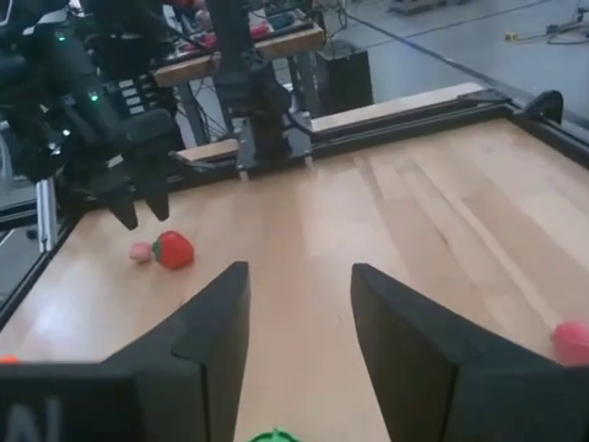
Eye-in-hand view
Operator: How far away does the surface at (242, 86) sit from the point where this was shot?
Robot: 0.572 m
Operator: How far away does the surface at (306, 37) sit from the point where this was shot?
Robot: 1.853 m
Operator: How far away does the surface at (544, 21) sit from the point where this was shot?
Robot: 3.866 m
Operator: How far away does the surface at (144, 215) sit from the point where this was shot?
Robot: 0.632 m
Operator: How far away does the surface at (192, 97) sit from the point where this was shot?
Robot: 1.907 m
Operator: How far away does the surface at (288, 307) sit from the point where this was shot?
Robot: 0.398 m
